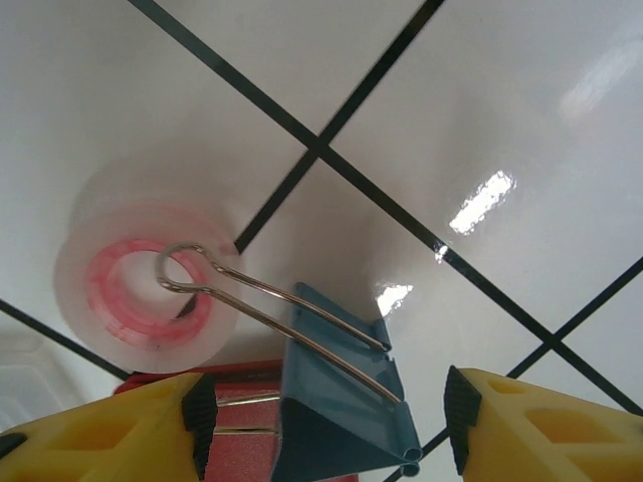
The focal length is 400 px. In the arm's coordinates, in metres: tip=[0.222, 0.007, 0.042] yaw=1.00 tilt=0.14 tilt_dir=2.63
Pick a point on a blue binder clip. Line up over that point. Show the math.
Blue binder clip: at (342, 403)
Going straight down, the gripper lands at: (329, 391)
Offset right in the picture: about 0.004 m
Offset up in the picture: about -0.004 m
Picture right, in the arm's axes = (cos(yaw), sin(yaw)) = (cos(1.00), sin(1.00)) = (0.540, 0.841)
Picture up, in the arm's axes = (-sin(yaw), cos(yaw)) = (-0.841, 0.540)
Move = offset right * picture right + offset up * picture up = 0.004 * (0.540, 0.841) + (-0.004) * (-0.841, 0.540) = (0.006, 0.001) m
Target = tip + move = (0.222, 0.007) + (0.006, 0.001) = (0.228, 0.008) m
Length of the move = sqrt(0.006^2 + 0.001^2) = 0.006 m
Lined up before the move (within 0.02 m)? 0.006 < 0.02, so yes
